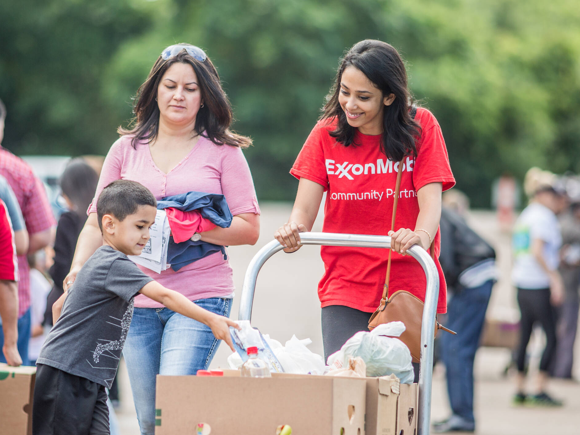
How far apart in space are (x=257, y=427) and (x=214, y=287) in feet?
7.07

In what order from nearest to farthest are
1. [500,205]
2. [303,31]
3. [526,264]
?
[526,264] < [500,205] < [303,31]

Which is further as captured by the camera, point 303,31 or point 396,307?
point 303,31

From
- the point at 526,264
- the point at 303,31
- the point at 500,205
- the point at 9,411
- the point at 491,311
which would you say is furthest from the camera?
the point at 303,31

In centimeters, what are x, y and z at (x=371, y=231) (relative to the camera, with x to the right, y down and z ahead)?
(33, 6, 827)

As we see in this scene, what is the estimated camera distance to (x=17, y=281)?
10.4 metres

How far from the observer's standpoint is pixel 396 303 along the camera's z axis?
781cm

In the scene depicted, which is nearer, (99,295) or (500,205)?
(99,295)

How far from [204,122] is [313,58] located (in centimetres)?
6243

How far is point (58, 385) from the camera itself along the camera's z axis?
7968mm

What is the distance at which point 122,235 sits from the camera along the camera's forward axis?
783 cm

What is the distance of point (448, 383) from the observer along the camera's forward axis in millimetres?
17938

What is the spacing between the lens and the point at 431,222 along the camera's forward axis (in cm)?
790

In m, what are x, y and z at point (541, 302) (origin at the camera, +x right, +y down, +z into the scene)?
(2.64, 0.89, 21.59)

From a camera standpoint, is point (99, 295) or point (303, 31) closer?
point (99, 295)

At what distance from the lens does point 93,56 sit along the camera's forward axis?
243ft

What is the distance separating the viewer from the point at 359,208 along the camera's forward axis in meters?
8.29

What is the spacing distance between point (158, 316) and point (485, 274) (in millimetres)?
10113

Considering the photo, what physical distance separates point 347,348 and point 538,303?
47.5 feet

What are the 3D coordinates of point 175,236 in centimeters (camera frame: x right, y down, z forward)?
(-46, 8, 830)

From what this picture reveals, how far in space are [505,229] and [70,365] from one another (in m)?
52.3

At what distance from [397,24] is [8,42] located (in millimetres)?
14194

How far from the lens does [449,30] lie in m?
77.6
